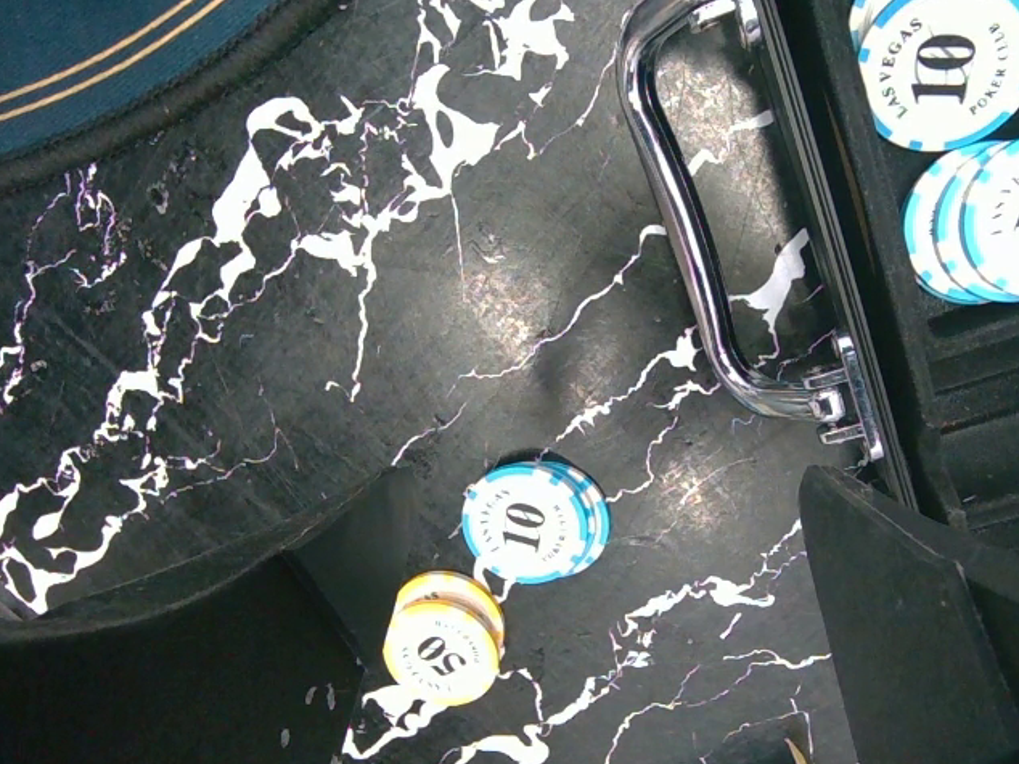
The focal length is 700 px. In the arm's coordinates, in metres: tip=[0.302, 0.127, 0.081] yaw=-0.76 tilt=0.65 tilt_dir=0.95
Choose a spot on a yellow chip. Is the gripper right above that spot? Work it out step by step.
Yellow chip: at (441, 655)
Where the gripper would land: (629, 402)
Offset right in the image ≈ -0.064 m
Offset up in the image ≈ -0.088 m
Image right, in the arm's axes = (cos(yaw), sin(yaw)) = (cos(-0.76), sin(-0.76)) = (0.725, -0.689)
Image up, in the arm's axes = (-sin(yaw), cos(yaw)) = (0.689, 0.725)
Move = offset right * image right + offset up * image up = -0.064 * (0.725, -0.689) + (-0.088) * (0.689, 0.725) = (-0.107, -0.020) m
New position = tip + move = (0.302, 0.127) + (-0.107, -0.020) = (0.195, 0.107) m
Length of the move = sqrt((-0.107)^2 + (-0.020)^2) = 0.109 m
Lined up (within 0.02 m)? 0.109 >= 0.02, so no
